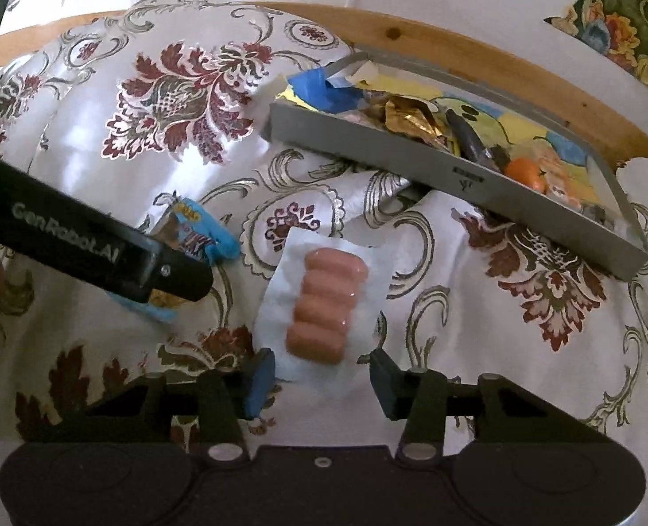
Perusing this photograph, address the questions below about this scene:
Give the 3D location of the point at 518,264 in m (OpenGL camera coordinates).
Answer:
(0.133, 0.000, -0.199)

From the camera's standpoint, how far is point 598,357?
16.4 cm

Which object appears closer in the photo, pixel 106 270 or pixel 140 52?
pixel 106 270

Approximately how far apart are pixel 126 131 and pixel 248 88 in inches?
4.77

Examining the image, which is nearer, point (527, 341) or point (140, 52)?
point (527, 341)

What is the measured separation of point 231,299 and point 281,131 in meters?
0.157

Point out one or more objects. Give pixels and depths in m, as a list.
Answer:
- grey tray (408, 160): 0.234 m
- sausage pack (326, 304): 0.168 m

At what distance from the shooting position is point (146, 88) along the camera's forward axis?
24.6 centimetres

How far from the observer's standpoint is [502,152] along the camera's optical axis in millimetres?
283

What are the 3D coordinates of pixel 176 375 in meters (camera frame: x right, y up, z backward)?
(-0.075, -0.056, -0.149)

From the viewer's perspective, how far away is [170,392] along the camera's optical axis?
82mm

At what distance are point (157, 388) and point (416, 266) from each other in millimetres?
160

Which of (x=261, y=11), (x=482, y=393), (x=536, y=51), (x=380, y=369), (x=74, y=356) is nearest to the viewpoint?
(x=482, y=393)

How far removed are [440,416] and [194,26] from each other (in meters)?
0.414

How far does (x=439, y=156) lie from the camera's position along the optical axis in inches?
8.61

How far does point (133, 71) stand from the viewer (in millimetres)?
242

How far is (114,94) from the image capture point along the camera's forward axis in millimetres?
227

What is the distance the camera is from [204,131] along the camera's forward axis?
25.7 centimetres
